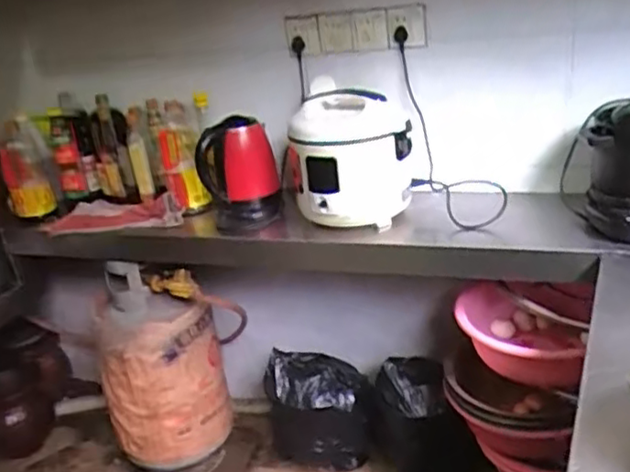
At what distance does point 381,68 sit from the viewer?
61.61 inches

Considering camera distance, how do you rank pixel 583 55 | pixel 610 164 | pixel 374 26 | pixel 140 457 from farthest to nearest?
pixel 140 457, pixel 374 26, pixel 583 55, pixel 610 164

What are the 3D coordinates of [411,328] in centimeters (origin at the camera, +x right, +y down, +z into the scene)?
(27.7, 26.6, 185.5)

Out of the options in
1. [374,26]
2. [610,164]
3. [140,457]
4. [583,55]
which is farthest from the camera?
[140,457]

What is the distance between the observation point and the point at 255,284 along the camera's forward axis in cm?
161.6

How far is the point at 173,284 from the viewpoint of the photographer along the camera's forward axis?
5.394ft

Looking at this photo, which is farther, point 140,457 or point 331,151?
point 140,457

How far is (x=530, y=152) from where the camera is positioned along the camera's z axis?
1.474 metres

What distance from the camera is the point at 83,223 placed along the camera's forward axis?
5.528ft

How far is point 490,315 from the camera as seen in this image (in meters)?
1.464

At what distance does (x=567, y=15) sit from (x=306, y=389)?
1.054 meters

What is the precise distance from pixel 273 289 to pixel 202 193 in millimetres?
298

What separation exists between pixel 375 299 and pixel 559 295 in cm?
53.1

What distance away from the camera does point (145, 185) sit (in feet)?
5.864

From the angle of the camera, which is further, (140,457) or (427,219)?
(140,457)

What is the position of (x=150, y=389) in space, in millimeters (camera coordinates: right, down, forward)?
(-413, 386, 1660)

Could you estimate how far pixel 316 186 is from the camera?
1.357m

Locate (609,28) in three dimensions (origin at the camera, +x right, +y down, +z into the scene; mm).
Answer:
(625, -441, 1355)

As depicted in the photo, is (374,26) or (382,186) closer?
(382,186)

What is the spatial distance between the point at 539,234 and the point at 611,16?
1.578 feet

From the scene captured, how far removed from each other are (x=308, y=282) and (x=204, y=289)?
0.852 feet

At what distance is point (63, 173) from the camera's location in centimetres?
180.6

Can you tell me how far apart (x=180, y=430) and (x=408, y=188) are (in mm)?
846
